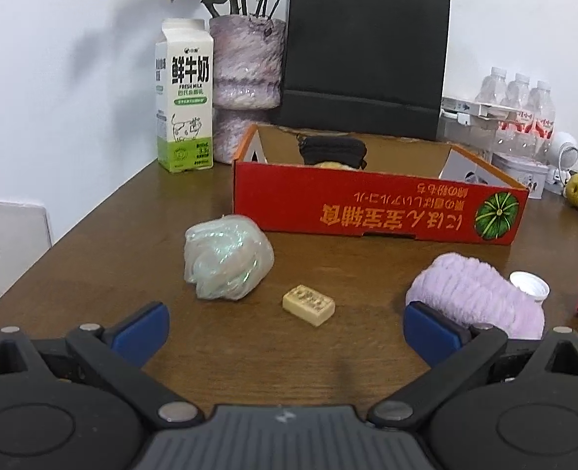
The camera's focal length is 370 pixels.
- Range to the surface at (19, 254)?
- ~78.0 centimeters
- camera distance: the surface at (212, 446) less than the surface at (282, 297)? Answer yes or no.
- Yes
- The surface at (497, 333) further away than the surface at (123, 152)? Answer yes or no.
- No
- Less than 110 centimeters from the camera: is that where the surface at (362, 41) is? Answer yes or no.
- Yes
